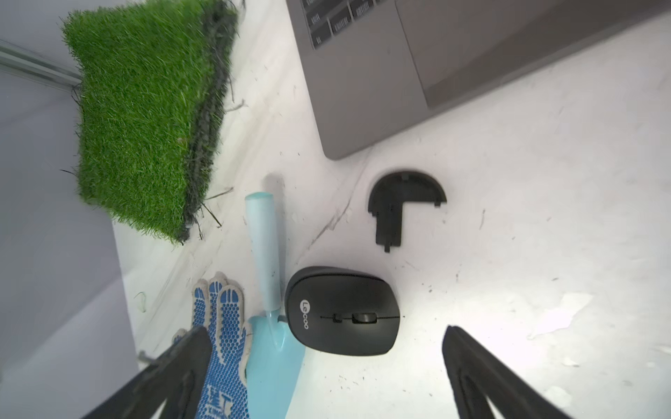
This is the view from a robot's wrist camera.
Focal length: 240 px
Which way, and how far, should the hand shift sideways to be centered on the light blue trowel?
Answer: 5.6 cm to the left
Euclidean distance, fingertips → the black mouse?
Answer: around 8.8 cm
the black half-round cover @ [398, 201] relative to the jaws, all three axes please
Answer: 5.2 cm to the right, then 1.1 cm up, then 9.8 cm forward
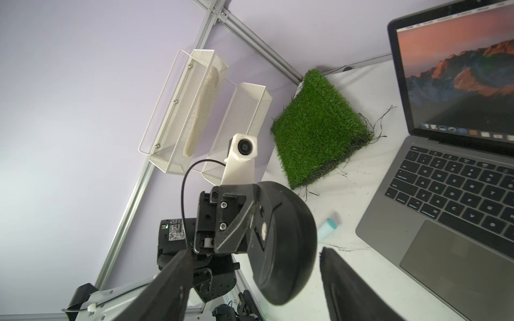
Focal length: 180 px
Which way, and how far, should the hand shift sideways to be centered on the black oval mouse @ [283, 236]?
Answer: 1.6 cm to the right
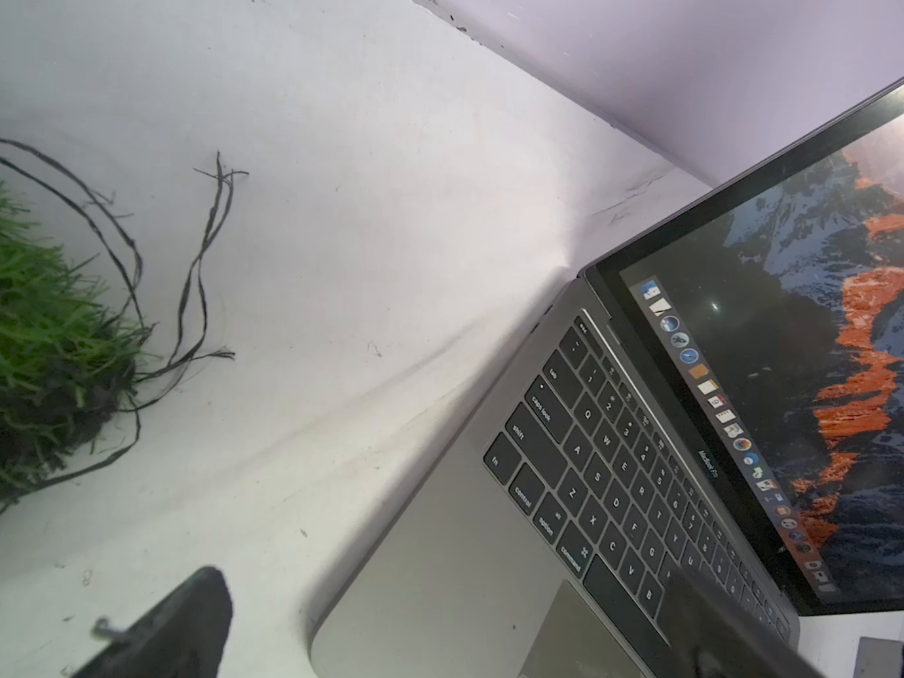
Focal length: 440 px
Which way, and how far, should the hand shift sideways to be centered on the slim dark-grey metal laptop @ [446, 602]?
Answer: 0.3 cm to the left
